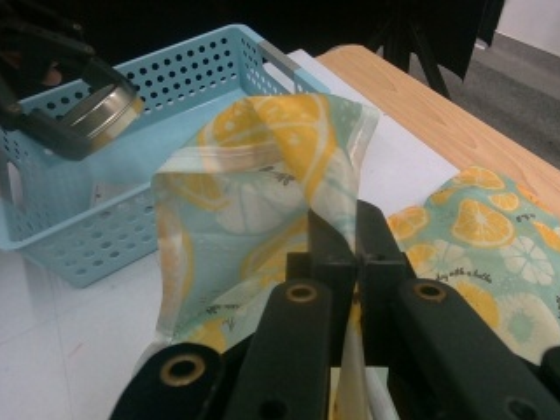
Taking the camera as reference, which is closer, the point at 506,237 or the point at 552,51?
the point at 506,237

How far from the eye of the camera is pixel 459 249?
11.07 inches

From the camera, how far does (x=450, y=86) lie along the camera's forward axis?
4.874 feet

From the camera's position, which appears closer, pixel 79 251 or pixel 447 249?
pixel 447 249

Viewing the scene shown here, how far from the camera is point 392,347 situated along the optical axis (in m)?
0.076

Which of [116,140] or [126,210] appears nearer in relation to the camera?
[126,210]

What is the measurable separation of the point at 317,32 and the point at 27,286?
117.6 centimetres

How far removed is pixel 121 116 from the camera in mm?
305

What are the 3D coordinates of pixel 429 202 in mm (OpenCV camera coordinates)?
(134, -7, 329)

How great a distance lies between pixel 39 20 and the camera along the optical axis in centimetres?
30.4

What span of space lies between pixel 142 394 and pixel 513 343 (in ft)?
0.869

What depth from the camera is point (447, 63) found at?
1.300 meters

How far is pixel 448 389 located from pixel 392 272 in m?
0.029

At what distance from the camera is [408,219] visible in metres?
0.318

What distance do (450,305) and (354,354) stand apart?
23mm

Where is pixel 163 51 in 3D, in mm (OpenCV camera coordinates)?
(-133, -183, 446)

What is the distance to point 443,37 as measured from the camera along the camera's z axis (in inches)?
49.73
